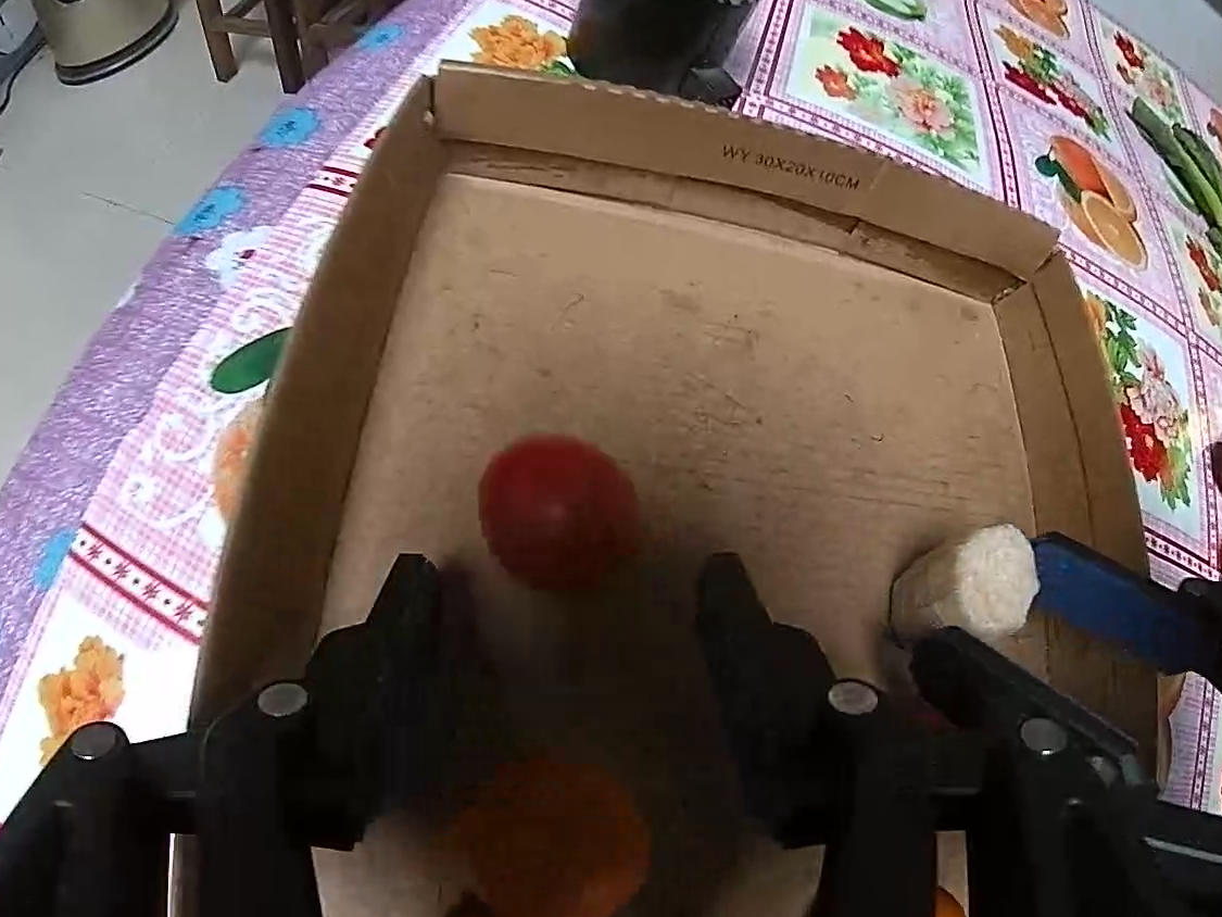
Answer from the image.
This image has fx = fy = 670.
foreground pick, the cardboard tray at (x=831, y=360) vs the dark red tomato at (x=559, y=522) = the dark red tomato
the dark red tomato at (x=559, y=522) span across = 3.0 cm
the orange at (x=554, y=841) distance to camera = 9.1 cm
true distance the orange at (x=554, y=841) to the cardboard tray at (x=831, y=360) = 14.0 cm
